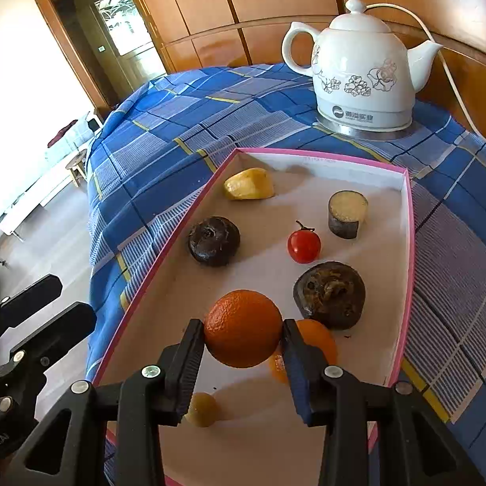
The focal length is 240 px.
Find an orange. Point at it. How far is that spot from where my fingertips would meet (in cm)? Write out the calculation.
Where the fingertips would meet: pixel (244, 327), depth ≈ 12.9 cm
Orange: pixel (243, 324), depth ≈ 10.3 cm
Forward = object depth - fingertip depth = 10.3 - 12.9 = -2.6 cm
Right of the fingertips ≈ 0.0 cm
Down from the fingertips ≈ -0.9 cm
Straight-line distance = sqrt(forward^2 + right^2 + down^2) = sqrt((-2.6)^2 + 0.0^2 + (-0.9)^2) = 2.8 cm
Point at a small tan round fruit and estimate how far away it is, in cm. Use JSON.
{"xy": [203, 412], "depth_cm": 13.0}
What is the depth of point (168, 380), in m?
0.071
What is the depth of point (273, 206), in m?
0.229
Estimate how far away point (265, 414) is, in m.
0.137
